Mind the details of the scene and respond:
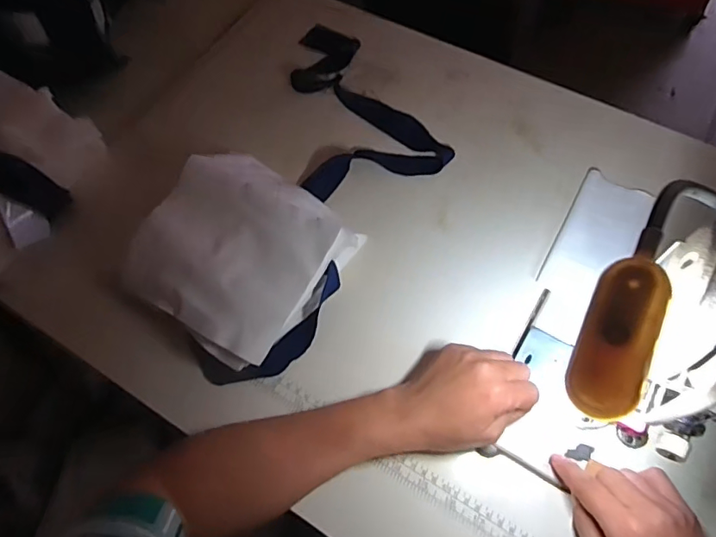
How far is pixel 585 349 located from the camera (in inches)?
9.28

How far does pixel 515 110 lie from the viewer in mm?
586

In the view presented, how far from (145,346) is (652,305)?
1.371ft

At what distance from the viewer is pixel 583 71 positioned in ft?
5.629

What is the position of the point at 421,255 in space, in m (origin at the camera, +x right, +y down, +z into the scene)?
(0.063, -0.012, 0.502)

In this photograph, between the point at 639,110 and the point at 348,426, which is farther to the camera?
the point at 639,110

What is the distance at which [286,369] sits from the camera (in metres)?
0.461

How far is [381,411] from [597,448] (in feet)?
0.607

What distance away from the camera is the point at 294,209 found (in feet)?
1.576

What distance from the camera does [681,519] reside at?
0.340 m

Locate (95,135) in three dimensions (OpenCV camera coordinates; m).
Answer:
(-0.287, -0.145, 0.560)

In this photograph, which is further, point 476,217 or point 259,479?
point 476,217

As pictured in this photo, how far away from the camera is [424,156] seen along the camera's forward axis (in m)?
0.556

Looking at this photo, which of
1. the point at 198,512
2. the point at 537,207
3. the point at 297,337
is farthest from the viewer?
the point at 537,207

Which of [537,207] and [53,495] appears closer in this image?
[537,207]

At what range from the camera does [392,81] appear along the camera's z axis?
618 mm

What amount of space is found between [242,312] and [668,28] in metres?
1.728

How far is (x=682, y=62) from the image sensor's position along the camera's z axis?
5.287 feet

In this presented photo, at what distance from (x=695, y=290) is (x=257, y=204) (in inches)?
14.26

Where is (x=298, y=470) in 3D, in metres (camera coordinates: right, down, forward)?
(-0.047, 0.161, 0.400)

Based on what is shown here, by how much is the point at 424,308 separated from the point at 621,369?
0.261 m

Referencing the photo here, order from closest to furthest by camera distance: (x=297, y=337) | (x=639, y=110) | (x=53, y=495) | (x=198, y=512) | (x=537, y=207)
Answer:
1. (x=198, y=512)
2. (x=297, y=337)
3. (x=537, y=207)
4. (x=53, y=495)
5. (x=639, y=110)

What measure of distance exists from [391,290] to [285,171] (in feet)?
0.593
